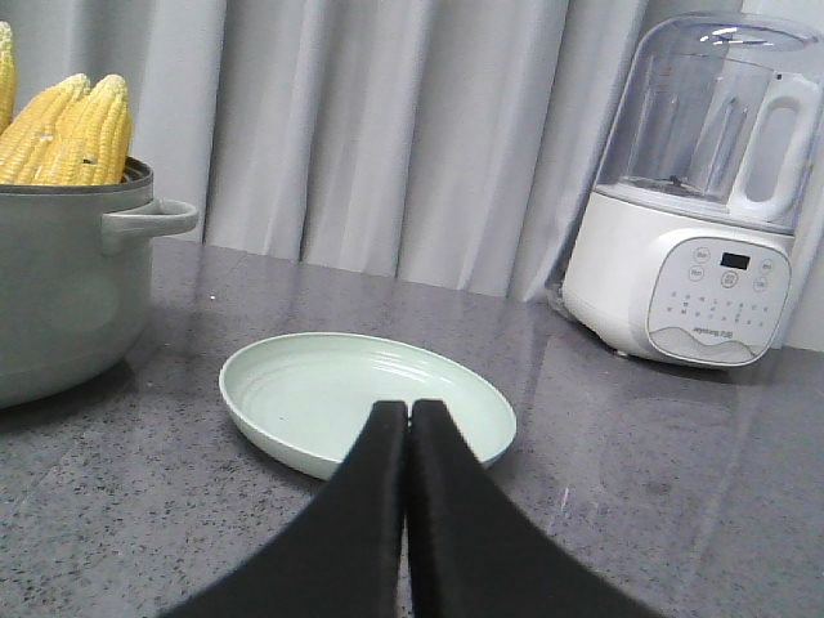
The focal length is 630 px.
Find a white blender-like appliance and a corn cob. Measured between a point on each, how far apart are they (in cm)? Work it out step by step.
White blender-like appliance: at (676, 277), depth ~ 64.5 cm
Corn cob: at (27, 138), depth ~ 43.6 cm
Gap across the image ~ 53.6 cm
Depth gap = 64.5 - 43.6 = 20.9 cm
Total distance = sqrt(gap across the image**2 + depth gap**2) = sqrt(53.6**2 + 20.9**2) = 57.5 cm
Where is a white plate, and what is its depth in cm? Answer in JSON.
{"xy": [301, 392], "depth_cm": 45.3}
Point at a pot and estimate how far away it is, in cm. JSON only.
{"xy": [75, 250], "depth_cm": 35.1}
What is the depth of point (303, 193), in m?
0.809
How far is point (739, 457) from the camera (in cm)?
51.7
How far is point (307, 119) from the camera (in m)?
0.777
